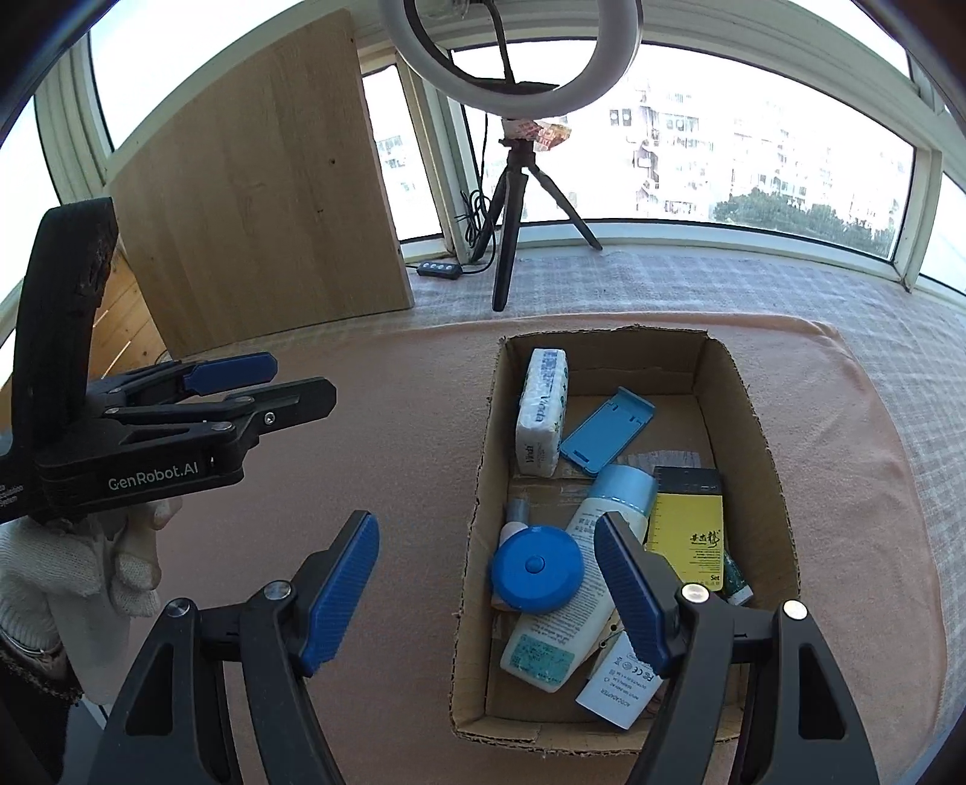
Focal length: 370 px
- Please report the distance between the lens and the Vinda tissue pack. Tell me briefly.
- Roughly 22.6 centimeters from the viewpoint.
- Width of the Vinda tissue pack please. Tell me briefly.
- Around 2.9 centimeters across.
- Can you tell how far the round blue tape measure is from the camera? Tell me briefly.
- Around 18.4 centimeters.
- The blue phone stand and the yellow card: which one is nearer to the camera? Tell me briefly.
- the yellow card
- The pale blue cap and the white power adapter: which of them is farther from the lens? Tell me briefly.
- Probably the pale blue cap.
